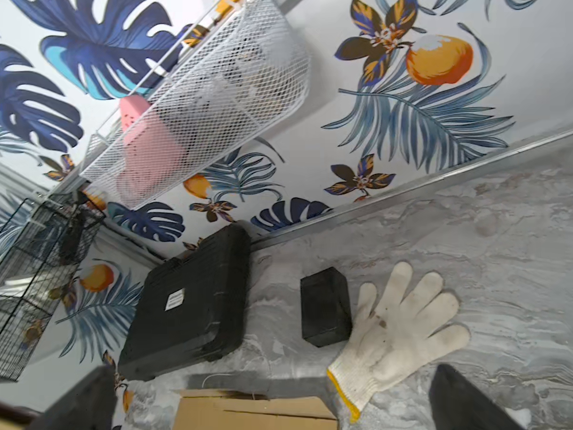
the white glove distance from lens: 468 mm
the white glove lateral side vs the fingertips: Right
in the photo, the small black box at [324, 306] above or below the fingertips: Above
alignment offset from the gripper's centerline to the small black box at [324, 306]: 76 mm to the right, 285 mm down
